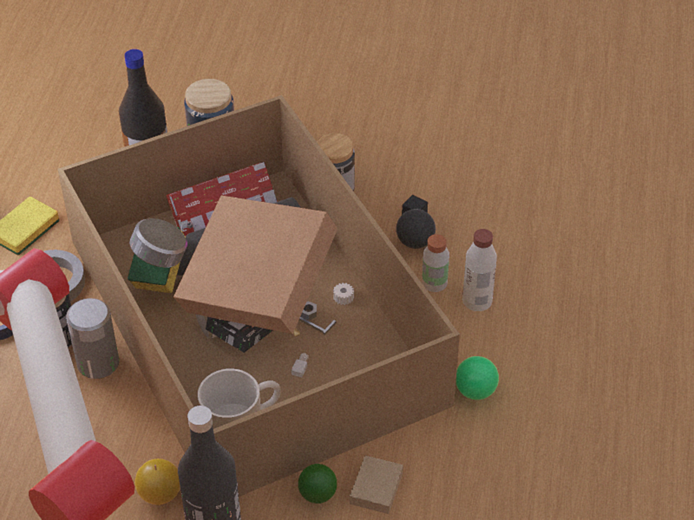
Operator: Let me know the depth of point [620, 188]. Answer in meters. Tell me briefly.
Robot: About 2.53m.
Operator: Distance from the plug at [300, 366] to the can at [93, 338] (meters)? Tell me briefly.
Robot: Looks like 0.32m.
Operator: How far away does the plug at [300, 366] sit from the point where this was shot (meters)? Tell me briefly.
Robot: Depth: 2.24m.
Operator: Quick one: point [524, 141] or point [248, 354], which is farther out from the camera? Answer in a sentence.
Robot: The more distant is point [524, 141].
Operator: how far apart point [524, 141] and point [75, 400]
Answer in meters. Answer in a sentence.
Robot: I'd say 1.15m.
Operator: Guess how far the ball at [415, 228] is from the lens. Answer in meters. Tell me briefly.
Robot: Roughly 2.38m.
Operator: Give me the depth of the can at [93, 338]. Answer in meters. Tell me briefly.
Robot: Maybe 2.17m.
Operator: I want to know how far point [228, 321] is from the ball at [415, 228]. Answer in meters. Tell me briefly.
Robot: Close to 0.38m.
